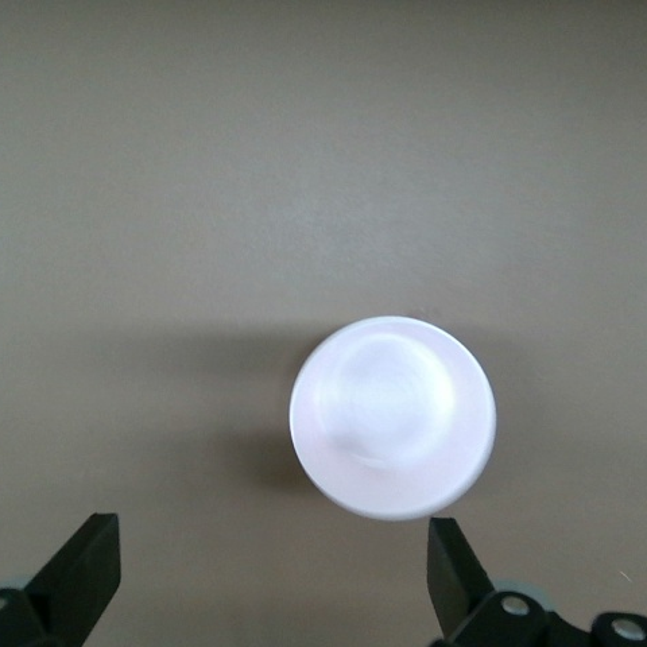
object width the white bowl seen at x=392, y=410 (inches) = 5.0
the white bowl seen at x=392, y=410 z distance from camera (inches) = 13.6
